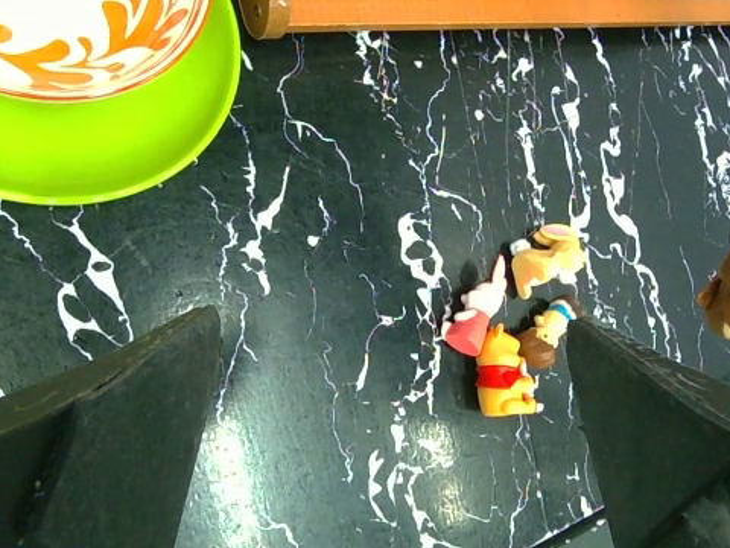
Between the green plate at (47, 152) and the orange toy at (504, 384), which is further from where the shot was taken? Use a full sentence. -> Of the orange toy at (504, 384) and the green plate at (47, 152), the one sitting further away is the orange toy.
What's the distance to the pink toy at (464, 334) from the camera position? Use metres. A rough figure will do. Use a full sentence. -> The distance between the lens and the pink toy at (464, 334) is 0.31 m.
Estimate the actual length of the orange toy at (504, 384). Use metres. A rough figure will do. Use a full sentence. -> Judging from the image, the orange toy at (504, 384) is about 0.05 m long.
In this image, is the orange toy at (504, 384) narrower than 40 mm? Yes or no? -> yes
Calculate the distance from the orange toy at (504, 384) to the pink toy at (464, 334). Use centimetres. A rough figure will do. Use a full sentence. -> The 3D distance between the orange toy at (504, 384) and the pink toy at (464, 334) comes to 3 cm.
